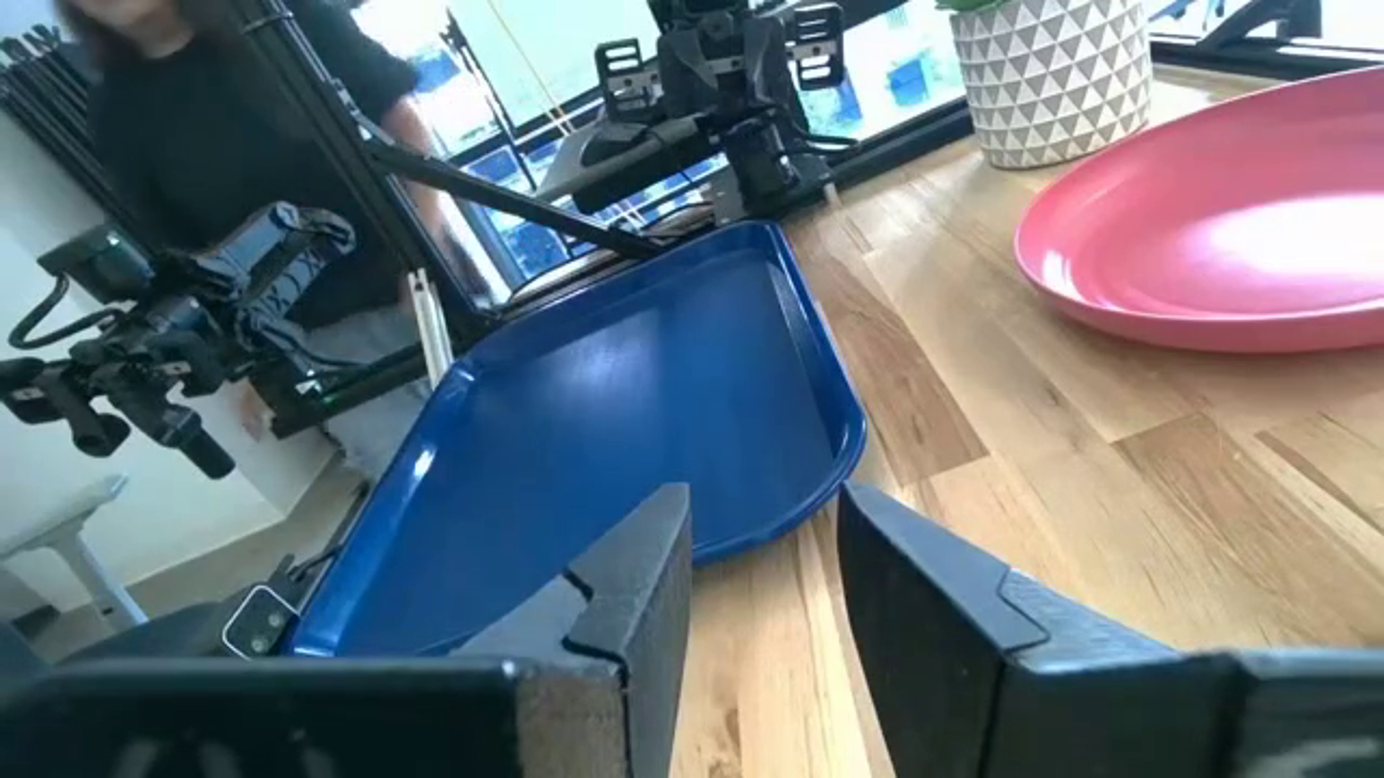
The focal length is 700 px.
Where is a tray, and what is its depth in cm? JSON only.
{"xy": [664, 381], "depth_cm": 52.9}
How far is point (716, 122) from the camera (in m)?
0.69
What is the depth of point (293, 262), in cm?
87.8
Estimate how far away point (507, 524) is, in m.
0.46
